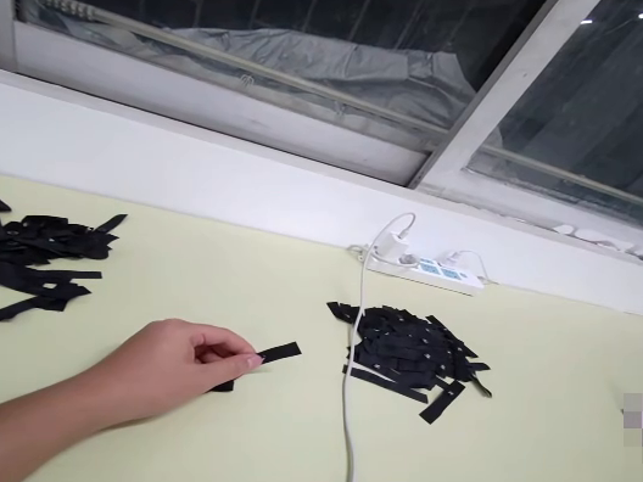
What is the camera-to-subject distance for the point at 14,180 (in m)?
0.54

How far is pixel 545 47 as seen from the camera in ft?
1.91

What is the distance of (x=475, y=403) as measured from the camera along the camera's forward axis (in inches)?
15.73

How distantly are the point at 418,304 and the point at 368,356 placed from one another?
0.19 meters

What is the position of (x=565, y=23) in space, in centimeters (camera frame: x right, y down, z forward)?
(31.3, -36.3, 56.9)

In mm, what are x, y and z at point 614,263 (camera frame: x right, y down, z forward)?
(656, 75, 888)

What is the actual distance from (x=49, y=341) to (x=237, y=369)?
0.16 metres

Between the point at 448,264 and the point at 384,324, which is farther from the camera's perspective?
the point at 448,264

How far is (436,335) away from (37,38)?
72.9 centimetres

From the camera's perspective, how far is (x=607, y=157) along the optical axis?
1.43 metres

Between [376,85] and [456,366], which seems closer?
[456,366]

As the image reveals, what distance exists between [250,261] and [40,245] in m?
0.24

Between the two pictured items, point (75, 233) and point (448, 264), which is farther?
point (448, 264)

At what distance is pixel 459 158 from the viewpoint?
0.69 meters

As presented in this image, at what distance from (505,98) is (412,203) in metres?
0.23

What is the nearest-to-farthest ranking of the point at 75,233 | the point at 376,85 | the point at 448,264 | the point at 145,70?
the point at 75,233, the point at 145,70, the point at 448,264, the point at 376,85

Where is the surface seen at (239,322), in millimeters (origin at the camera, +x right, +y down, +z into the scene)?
(-89, 120, 408)

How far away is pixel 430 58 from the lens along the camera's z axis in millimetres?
822

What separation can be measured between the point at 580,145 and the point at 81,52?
1.57 metres

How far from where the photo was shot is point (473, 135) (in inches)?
25.92

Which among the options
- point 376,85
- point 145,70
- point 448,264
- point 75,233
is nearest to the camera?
point 75,233

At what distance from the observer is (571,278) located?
86.1 centimetres

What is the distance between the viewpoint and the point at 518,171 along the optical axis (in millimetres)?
1025
